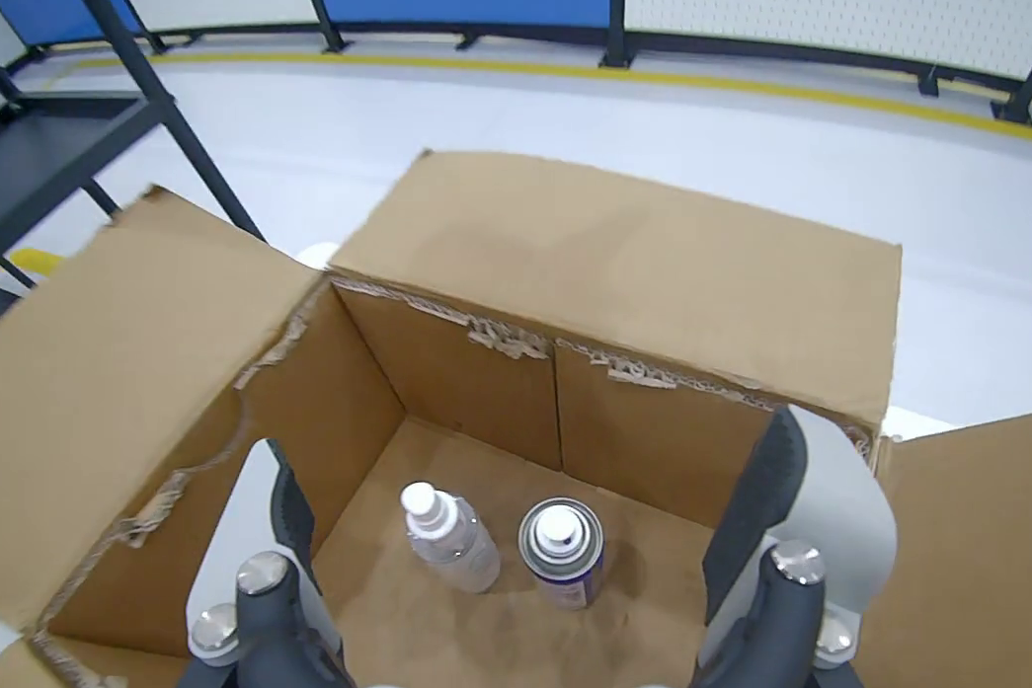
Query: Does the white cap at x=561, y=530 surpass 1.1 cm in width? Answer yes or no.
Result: Yes.
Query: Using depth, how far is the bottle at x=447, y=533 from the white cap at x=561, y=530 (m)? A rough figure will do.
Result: It's about 0.06 m.
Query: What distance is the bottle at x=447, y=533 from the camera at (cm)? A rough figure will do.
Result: Maybe 24 cm.
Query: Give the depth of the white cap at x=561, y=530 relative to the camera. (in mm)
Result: About 248 mm from the camera.
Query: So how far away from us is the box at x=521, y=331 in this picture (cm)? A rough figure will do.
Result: About 25 cm.
